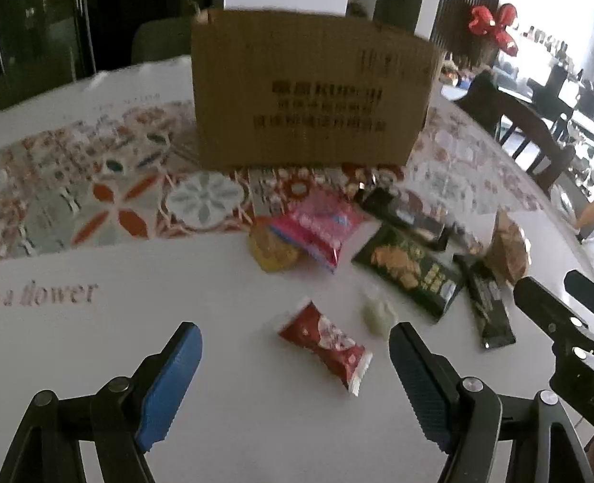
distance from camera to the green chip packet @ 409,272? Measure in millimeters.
215 mm, roughly.
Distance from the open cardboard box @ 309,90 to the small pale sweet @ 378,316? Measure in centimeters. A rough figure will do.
Around 19 cm.
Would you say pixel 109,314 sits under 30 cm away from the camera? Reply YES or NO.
YES
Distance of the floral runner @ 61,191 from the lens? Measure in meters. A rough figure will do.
Its depth is about 0.25 m.
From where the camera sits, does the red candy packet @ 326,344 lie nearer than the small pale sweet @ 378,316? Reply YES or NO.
YES
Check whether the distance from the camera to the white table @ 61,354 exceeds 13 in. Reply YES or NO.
NO
